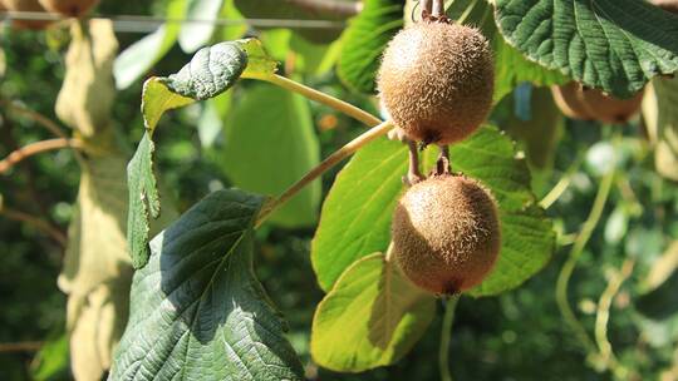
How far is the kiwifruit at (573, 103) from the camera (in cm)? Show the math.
Edges: (566, 83), (582, 119)
True size ≈ 2.2 cm
Apparent size = √((582 − 566)² + (119 − 83)²) = 39 px
Focal length ≈ 1740 px
Distance from the camera = focal length × true size ÷ apparent size = 1740 × 2.2 ÷ 39 = 98.2 cm
